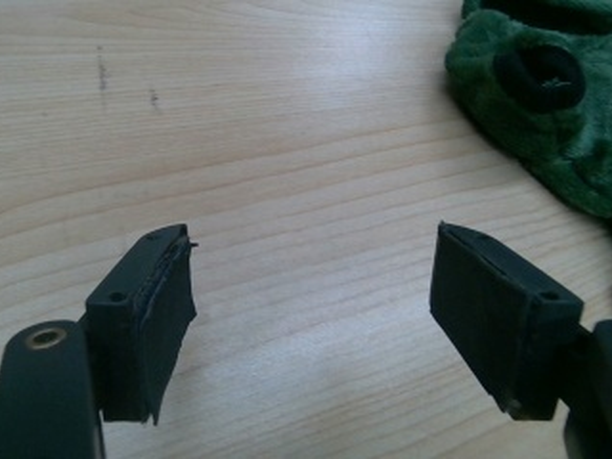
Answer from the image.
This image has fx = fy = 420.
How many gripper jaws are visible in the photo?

Two

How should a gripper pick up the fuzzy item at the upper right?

Gently pinch the soft fabric

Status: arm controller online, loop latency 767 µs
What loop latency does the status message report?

767 µs

Quick one: depth of the green fleece at column 570, row 106, in centimetres? Round it.

17

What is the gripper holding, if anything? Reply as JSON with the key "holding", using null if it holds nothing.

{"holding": null}

